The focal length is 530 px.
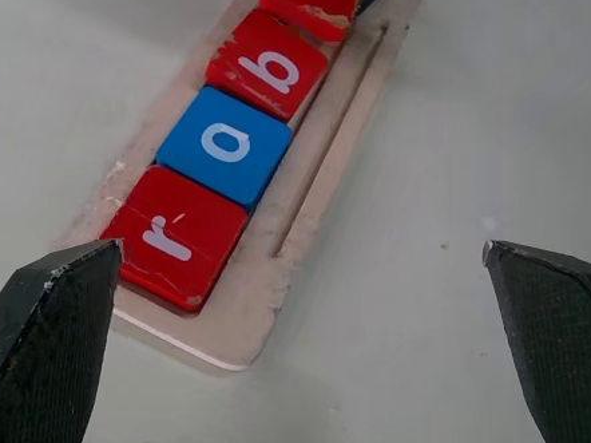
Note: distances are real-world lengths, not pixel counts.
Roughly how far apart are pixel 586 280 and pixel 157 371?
0.312 feet

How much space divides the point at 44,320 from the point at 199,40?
0.136 meters

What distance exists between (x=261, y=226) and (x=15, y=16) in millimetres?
111

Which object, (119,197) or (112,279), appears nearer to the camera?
(112,279)

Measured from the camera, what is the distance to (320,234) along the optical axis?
155 millimetres

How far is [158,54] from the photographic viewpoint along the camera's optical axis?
0.174 meters

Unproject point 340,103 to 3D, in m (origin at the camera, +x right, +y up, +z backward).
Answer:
(0.014, 0.039, -0.175)

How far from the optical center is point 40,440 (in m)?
0.066

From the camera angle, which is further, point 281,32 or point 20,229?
point 281,32

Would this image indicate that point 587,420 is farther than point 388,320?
No

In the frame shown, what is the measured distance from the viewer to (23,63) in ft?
0.529

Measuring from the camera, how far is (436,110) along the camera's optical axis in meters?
0.185

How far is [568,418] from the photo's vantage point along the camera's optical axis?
7.9 centimetres

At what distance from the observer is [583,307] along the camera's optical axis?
0.251 feet

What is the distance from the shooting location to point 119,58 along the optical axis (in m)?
0.170

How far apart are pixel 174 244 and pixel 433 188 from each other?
0.085 metres

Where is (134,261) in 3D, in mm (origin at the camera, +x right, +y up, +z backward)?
(-41, -10, -131)

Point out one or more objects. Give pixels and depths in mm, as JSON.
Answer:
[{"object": "wooden tray", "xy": [326, 184], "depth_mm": 160}]
